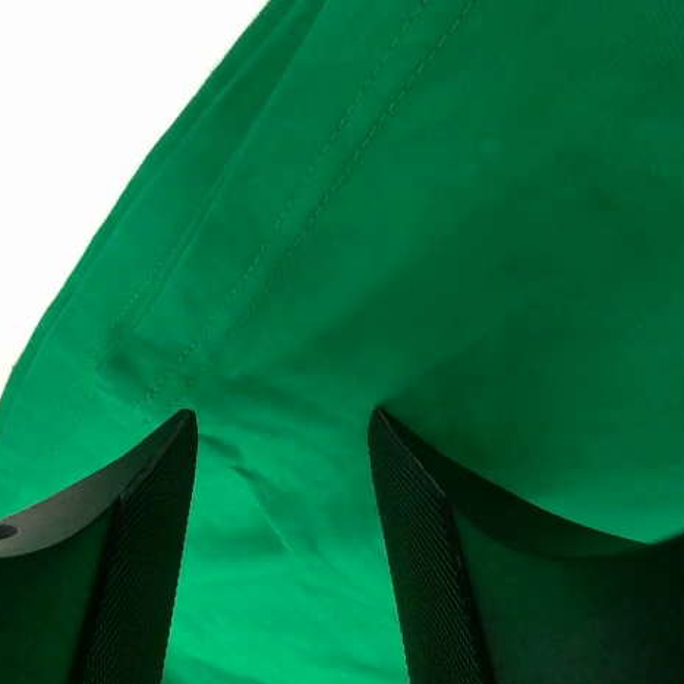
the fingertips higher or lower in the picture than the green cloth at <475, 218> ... lower
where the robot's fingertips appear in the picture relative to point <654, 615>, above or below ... above
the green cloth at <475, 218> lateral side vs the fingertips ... right
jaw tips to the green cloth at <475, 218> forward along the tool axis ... 0.7 centimeters
